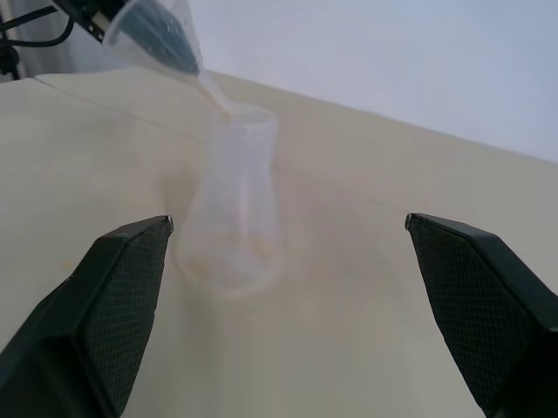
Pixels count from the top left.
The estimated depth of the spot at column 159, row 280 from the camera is 94mm.
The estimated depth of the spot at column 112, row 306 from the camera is 64mm.
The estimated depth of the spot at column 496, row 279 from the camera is 65mm.
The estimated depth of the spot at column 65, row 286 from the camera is 62mm.
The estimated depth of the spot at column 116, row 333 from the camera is 65mm.
